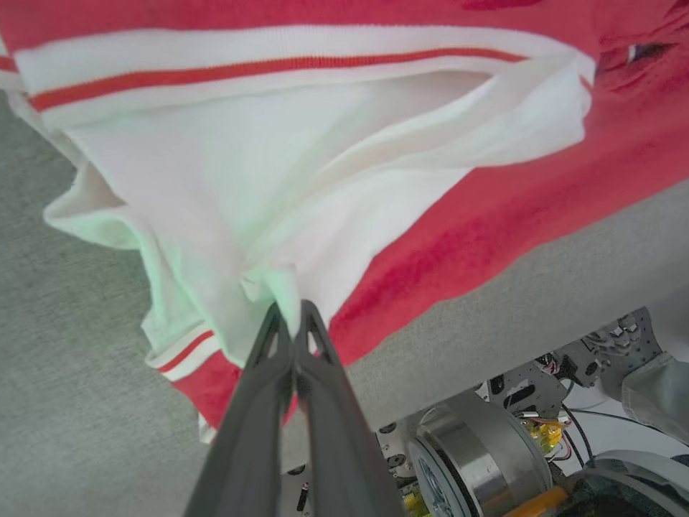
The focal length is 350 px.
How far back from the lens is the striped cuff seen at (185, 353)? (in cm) 13.9 centimetres.
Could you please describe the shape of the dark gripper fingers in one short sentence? They are long and taper to narrow tips.
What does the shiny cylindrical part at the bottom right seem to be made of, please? Silvery metal
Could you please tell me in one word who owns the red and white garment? Unknown
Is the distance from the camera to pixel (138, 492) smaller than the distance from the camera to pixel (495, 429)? Yes.
